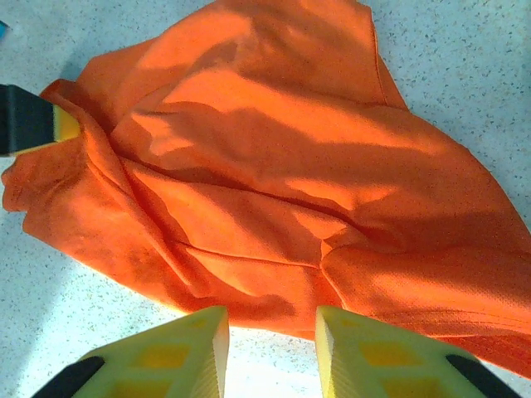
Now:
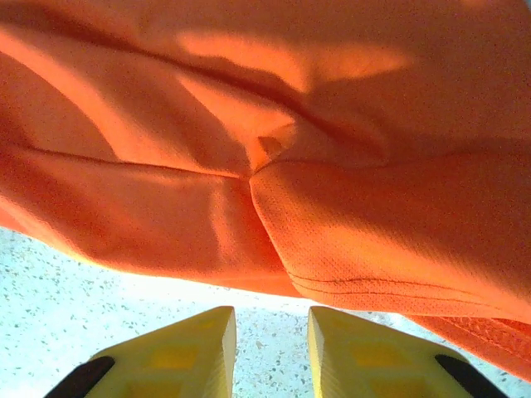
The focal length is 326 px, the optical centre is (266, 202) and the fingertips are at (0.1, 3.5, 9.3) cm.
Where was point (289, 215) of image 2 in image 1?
[348, 274]
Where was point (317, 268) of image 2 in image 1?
[370, 306]
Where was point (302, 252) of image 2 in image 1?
[359, 296]
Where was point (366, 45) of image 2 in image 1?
[384, 182]
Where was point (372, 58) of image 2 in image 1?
[388, 189]
